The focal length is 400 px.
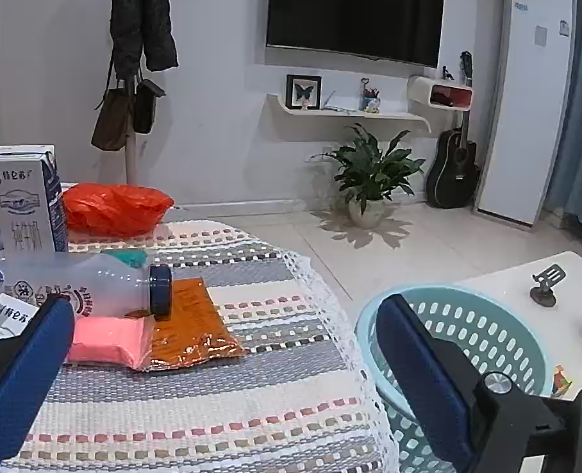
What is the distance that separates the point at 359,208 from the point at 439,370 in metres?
2.043

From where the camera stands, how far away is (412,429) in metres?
0.366

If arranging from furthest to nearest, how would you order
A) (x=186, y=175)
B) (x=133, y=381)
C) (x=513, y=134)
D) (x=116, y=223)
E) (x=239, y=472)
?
(x=513, y=134), (x=186, y=175), (x=116, y=223), (x=133, y=381), (x=239, y=472)

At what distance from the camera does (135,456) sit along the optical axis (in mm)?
204

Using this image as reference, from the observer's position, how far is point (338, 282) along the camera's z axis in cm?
169.4

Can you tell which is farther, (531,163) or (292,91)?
(531,163)

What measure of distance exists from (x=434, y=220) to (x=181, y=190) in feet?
4.987

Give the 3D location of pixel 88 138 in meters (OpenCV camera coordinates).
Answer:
(-0.955, -0.455, 1.652)

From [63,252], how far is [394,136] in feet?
7.190

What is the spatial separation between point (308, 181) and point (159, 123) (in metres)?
0.879

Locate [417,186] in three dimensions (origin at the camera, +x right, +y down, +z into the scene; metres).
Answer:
(0.855, -0.318, 2.542)

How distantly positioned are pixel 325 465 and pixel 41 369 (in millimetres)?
207

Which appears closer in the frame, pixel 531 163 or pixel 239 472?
pixel 239 472

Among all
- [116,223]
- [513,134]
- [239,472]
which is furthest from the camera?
[513,134]

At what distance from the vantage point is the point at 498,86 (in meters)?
2.249

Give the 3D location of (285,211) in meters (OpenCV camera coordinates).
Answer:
(-0.030, -0.142, 2.228)

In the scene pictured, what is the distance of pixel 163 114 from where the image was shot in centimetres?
173.9

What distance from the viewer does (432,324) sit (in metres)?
0.570

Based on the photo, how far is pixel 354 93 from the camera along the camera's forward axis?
2.058 metres

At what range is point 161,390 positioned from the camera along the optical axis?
0.837 ft

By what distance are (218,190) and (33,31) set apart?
1244 millimetres

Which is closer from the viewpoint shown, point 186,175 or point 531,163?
point 186,175

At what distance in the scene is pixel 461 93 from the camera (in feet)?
7.133
